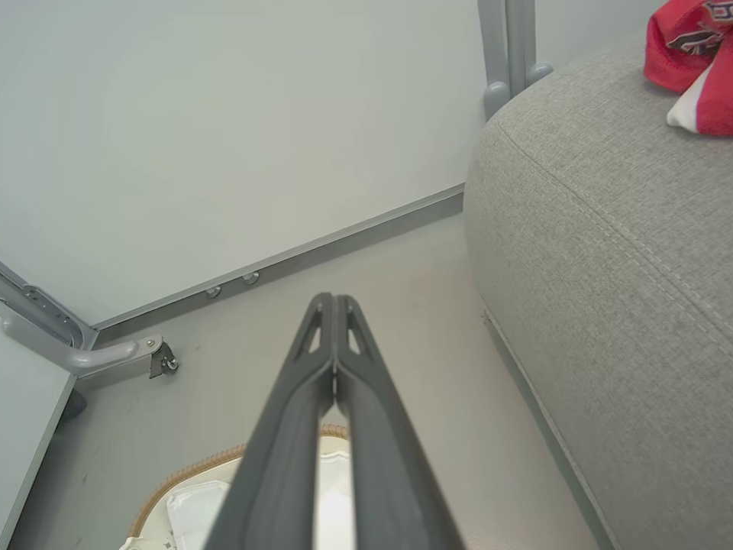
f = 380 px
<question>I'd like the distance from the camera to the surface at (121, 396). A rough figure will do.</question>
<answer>Around 73 cm</answer>
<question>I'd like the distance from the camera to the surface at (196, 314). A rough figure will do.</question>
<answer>Around 83 cm</answer>
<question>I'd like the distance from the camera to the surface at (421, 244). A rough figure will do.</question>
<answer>Around 76 cm</answer>
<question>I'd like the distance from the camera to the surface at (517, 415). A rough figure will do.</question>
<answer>Around 49 cm</answer>
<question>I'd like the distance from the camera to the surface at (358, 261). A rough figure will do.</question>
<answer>Around 78 cm</answer>
